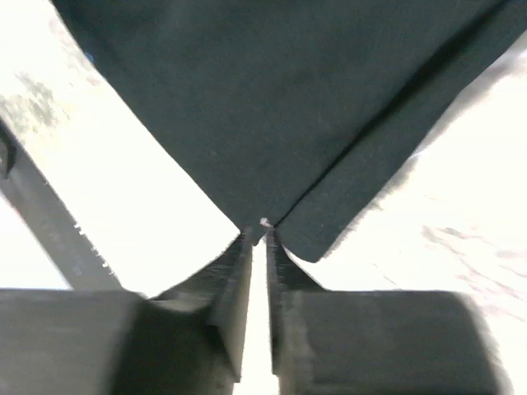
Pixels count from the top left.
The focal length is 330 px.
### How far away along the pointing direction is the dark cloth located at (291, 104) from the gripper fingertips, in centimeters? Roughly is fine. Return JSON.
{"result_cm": 8}

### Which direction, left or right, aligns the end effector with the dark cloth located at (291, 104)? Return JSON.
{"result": "right"}

